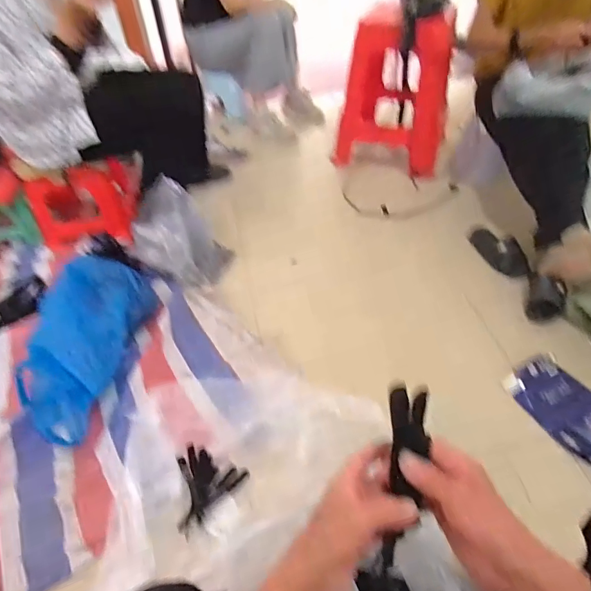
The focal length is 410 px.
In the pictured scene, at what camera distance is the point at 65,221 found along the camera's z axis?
1.484m

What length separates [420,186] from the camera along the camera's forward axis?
157.1cm

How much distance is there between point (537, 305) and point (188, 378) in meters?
0.935

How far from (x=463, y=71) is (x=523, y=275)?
1.148m

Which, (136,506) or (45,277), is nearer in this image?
(136,506)

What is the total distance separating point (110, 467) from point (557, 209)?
127.9 centimetres

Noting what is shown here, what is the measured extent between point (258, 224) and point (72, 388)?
79.5cm

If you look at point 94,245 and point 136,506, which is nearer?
point 136,506

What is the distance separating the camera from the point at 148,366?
3.325 feet

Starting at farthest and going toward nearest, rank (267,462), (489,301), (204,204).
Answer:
(204,204), (489,301), (267,462)

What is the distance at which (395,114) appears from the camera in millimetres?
1876

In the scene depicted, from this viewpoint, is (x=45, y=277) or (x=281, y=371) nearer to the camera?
(x=281, y=371)

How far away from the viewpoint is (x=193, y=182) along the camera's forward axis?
154.7 cm

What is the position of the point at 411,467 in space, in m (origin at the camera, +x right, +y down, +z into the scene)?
(0.101, 0.151, 0.351)

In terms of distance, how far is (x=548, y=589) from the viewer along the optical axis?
0.287 metres

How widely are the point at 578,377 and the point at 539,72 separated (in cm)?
90.4

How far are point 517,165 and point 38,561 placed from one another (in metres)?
1.551

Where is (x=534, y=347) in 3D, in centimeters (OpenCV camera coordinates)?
(61.0, 13.6, 104.7)

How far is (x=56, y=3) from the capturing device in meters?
1.137

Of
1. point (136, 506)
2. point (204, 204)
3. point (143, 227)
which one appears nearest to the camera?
point (136, 506)

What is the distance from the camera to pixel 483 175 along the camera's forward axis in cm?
167.9

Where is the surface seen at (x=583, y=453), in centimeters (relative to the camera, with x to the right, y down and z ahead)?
(60.3, 33.3, 84.6)

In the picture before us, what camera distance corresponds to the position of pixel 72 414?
86.5cm
